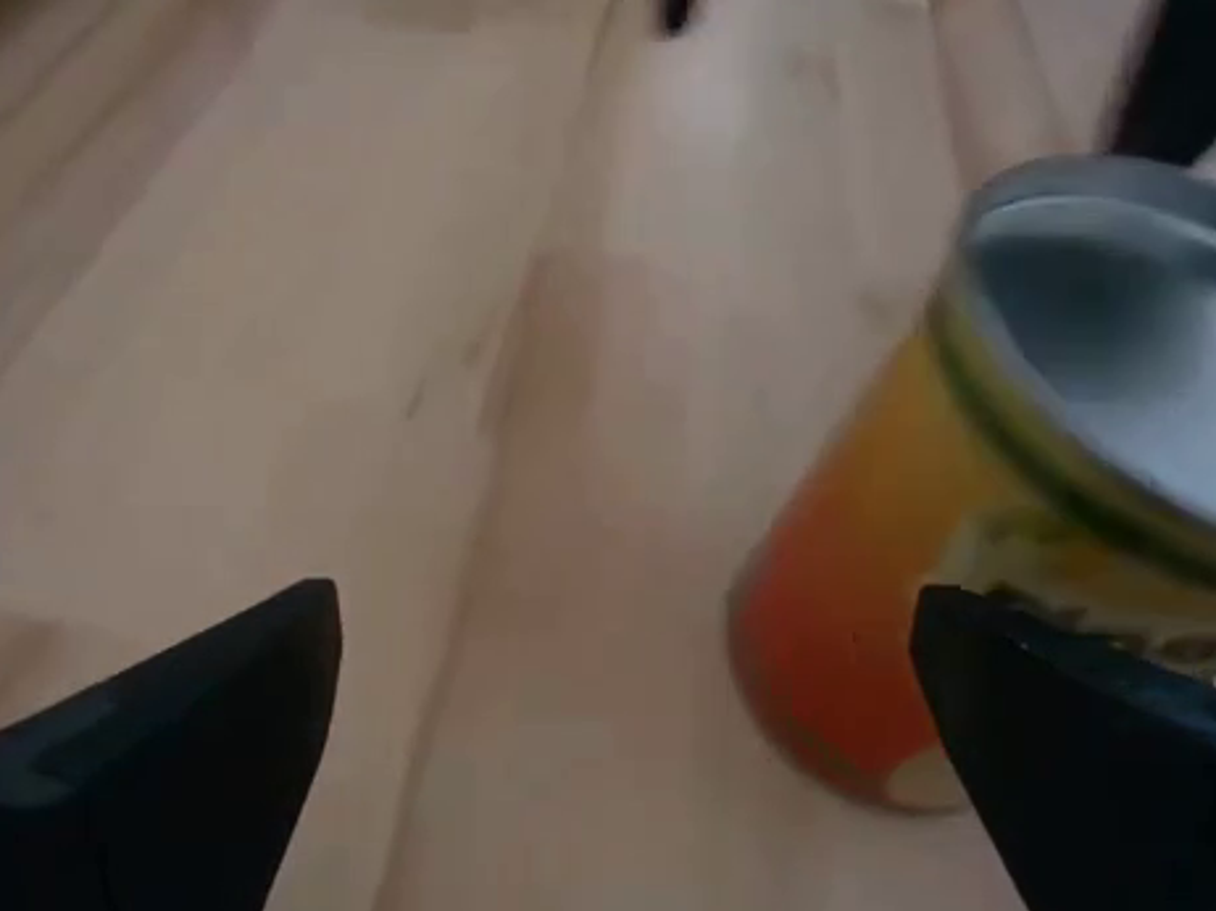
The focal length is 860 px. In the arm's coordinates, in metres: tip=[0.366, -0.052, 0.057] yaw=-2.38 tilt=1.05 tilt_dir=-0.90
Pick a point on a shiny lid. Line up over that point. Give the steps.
Shiny lid: at (1196, 330)
Going straight down, the gripper lands at: (568, 800)
Offset right in the image ≈ 0.069 m
Offset up in the image ≈ 0.032 m
Image right, in the arm's axes = (cos(yaw), sin(yaw)) = (cos(-2.38), sin(-2.38)) = (-0.724, -0.690)
Image up, in the arm's axes = (-sin(yaw), cos(yaw)) = (0.690, -0.724)
Move = offset right × image right + offset up × image up = 0.069 × (-0.724, -0.690) + 0.032 × (0.690, -0.724) = (-0.028, -0.071) m
Target = tip + move = (0.366, -0.052) + (-0.028, -0.071) = (0.338, -0.123) m
Length of the move = √((-0.028)² + (-0.071)²) = 0.076 m
Lined up before moving (within 0.02 m)? 0.076 ≥ 0.02, so no
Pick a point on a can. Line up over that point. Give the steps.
Can: at (1106, 459)
Going straight down, the gripper lands at: (568, 800)
Offset right in the image ≈ 0.045 m
Offset up in the image ≈ 0.007 m
Image right, in the arm's axes = (cos(yaw), sin(yaw)) = (cos(-2.38), sin(-2.38)) = (-0.724, -0.690)
Image up, in the arm's axes = (-sin(yaw), cos(yaw)) = (0.690, -0.724)
Move = offset right × image right + offset up × image up = 0.045 × (-0.724, -0.690) + 0.007 × (0.690, -0.724) = (-0.028, -0.036) m
Target = tip + move = (0.366, -0.052) + (-0.028, -0.036) = (0.338, -0.088) m
Length of the move = √((-0.028)² + (-0.036)²) = 0.046 m
Lined up before moving (within 0.02 m)? 0.046 ≥ 0.02, so no
